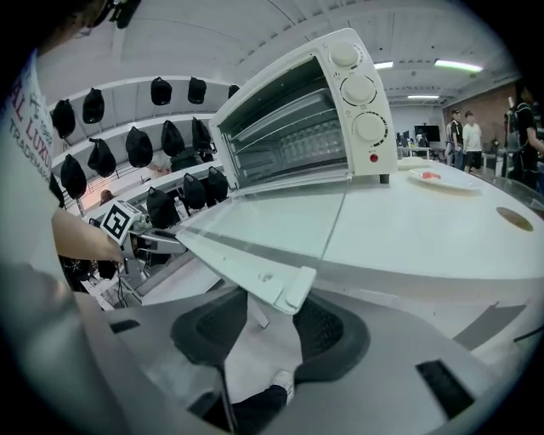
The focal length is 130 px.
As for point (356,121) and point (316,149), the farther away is point (316,149).
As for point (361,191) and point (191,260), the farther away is point (191,260).
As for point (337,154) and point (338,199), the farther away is point (337,154).
